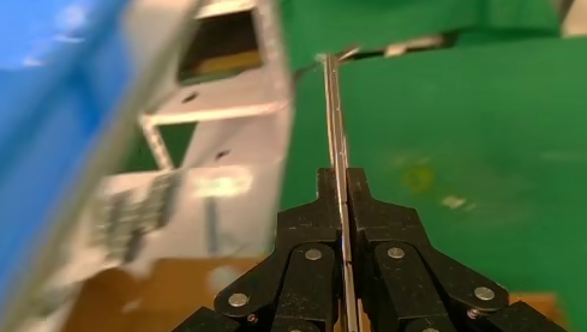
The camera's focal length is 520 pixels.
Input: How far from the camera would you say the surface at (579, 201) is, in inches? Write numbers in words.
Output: twenty-one inches
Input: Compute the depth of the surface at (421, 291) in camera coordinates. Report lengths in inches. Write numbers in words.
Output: four inches
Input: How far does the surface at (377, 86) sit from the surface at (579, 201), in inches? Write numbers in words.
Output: twelve inches
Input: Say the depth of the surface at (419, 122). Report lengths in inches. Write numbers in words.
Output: twenty-six inches
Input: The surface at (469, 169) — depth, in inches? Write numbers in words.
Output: twenty-three inches
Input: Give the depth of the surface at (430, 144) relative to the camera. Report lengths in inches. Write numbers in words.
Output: twenty-five inches
